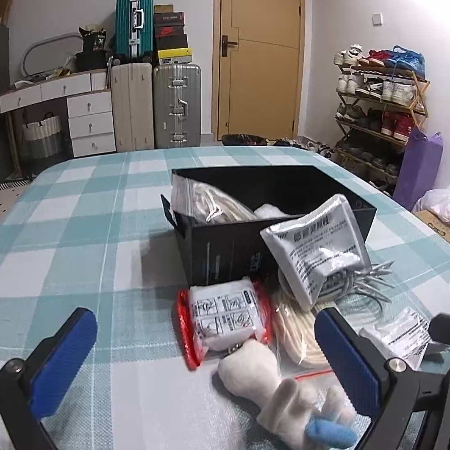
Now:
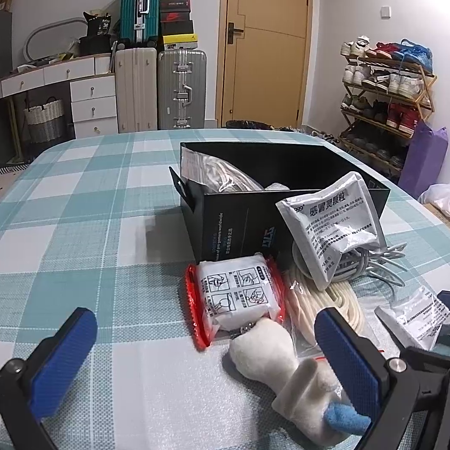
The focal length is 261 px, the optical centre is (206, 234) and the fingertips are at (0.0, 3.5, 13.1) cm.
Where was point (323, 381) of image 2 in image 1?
[302, 398]
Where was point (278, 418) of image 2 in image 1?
[263, 432]
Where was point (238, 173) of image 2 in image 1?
[227, 198]
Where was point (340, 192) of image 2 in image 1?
[324, 217]
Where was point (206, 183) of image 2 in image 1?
[195, 213]
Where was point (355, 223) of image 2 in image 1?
[339, 246]
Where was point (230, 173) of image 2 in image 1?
[218, 201]
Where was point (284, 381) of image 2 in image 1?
[268, 398]
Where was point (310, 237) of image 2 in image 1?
[294, 262]
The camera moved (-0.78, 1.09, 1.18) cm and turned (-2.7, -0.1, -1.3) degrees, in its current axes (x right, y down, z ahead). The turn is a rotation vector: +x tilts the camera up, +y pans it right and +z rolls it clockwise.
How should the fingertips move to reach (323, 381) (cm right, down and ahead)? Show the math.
Same point in image 1: (302, 398)
Lens distortion: too large to triangulate
Estimated depth ~ 10.5 cm
Right of the camera ~ 5.8 cm
Down from the camera ~ 7.3 cm
Offset = (right, down, depth) - fingertips = (5.8, 7.3, 10.5) - (0.0, 3.5, 13.1) = (5.8, 3.8, -2.6) cm
Between the fingers? no
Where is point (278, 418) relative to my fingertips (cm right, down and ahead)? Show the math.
Same point in image 1: (263, 432)
Lens distortion: too large to triangulate
Estimated depth ~ 11.5 cm
Right of the camera ~ 4.0 cm
Down from the camera ~ 10.3 cm
Offset = (right, down, depth) - fingertips = (4.0, 10.3, 11.5) - (0.0, 3.5, 13.1) = (4.0, 6.8, -1.6) cm
Between the fingers? no
